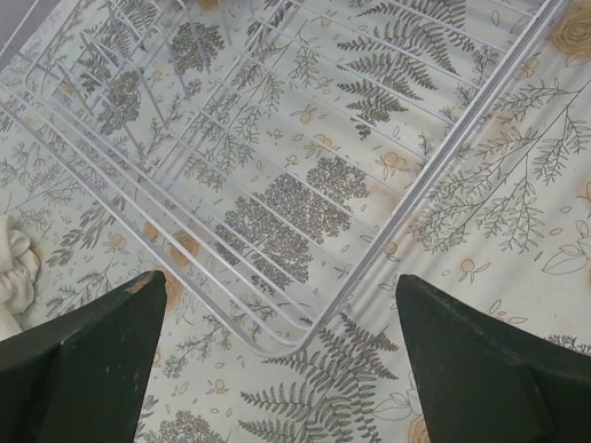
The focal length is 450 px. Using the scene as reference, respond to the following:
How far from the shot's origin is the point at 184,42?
1.418ft

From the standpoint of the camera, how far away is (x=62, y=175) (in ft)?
1.467

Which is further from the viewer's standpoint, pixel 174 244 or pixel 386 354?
pixel 174 244

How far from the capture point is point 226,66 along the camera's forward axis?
1.337 ft

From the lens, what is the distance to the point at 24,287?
16.04 inches

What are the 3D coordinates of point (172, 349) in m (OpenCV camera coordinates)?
(-0.099, 0.103, 0.357)

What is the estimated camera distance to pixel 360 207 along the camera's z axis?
0.333 m

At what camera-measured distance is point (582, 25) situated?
311mm

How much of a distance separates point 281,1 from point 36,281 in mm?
348

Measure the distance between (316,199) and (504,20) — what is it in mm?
189

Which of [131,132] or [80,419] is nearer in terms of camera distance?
[80,419]

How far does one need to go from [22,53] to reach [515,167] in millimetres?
540

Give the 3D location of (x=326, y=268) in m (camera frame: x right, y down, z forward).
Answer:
(0.023, 0.035, 0.330)

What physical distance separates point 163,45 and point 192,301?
0.842 feet

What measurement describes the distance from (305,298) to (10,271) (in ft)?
0.924

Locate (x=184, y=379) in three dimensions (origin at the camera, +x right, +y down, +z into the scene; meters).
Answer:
(-0.087, 0.124, 0.347)

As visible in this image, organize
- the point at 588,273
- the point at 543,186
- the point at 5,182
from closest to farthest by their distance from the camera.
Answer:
the point at 588,273 → the point at 543,186 → the point at 5,182

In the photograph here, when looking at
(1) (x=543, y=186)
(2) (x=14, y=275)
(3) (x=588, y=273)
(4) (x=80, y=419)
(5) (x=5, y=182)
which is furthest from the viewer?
(5) (x=5, y=182)

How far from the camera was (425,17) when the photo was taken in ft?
1.146

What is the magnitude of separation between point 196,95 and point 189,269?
16.1 cm

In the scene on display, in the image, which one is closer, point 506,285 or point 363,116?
point 506,285

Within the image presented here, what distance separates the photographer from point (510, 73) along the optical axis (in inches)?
12.30

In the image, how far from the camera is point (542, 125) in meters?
0.304
